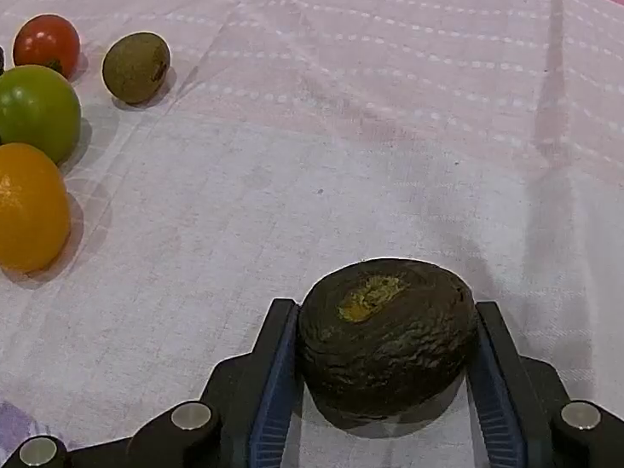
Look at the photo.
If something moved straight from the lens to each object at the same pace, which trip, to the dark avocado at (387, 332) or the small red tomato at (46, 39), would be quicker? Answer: the dark avocado
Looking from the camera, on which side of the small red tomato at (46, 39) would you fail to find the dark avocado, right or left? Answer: left
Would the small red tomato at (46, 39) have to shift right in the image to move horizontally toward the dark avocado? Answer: yes
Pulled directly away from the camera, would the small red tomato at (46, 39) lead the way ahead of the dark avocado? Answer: yes
